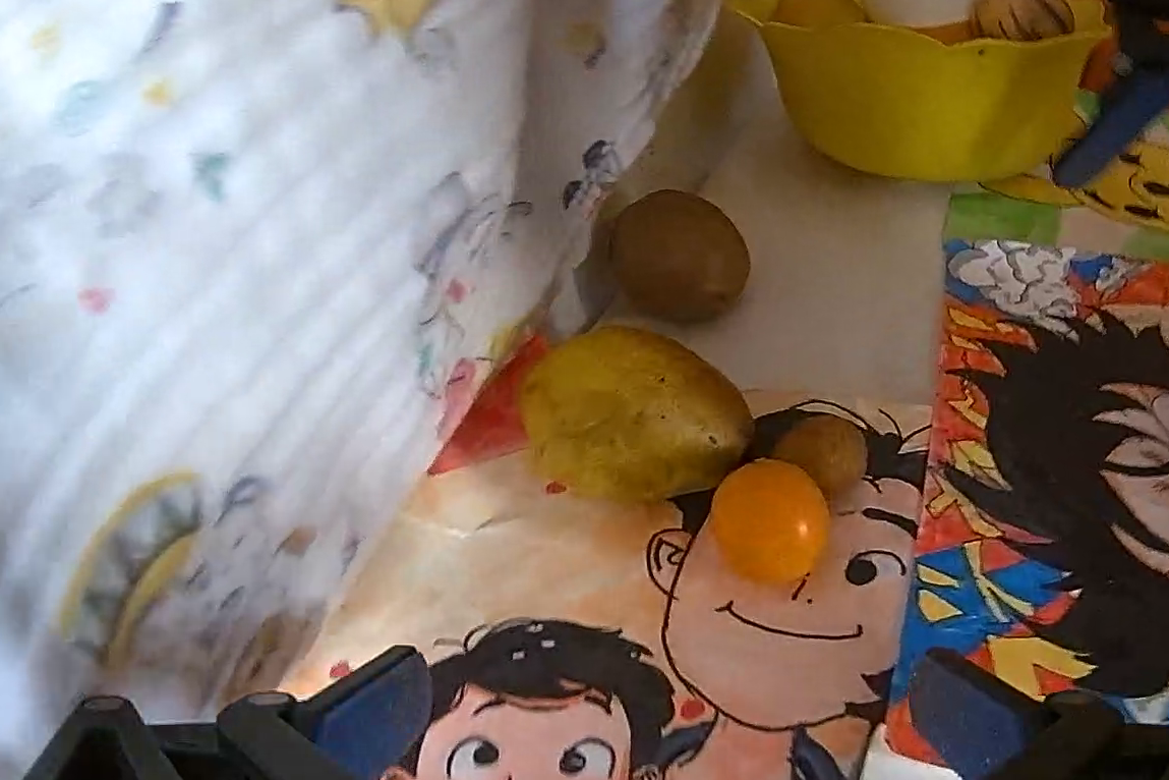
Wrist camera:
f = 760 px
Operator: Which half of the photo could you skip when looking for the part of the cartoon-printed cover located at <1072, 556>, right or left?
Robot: Left
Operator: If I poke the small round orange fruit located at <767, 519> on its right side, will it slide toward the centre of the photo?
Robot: Yes
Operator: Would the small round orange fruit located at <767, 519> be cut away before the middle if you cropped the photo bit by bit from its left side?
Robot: No
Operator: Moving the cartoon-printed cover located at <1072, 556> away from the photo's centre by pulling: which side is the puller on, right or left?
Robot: Right
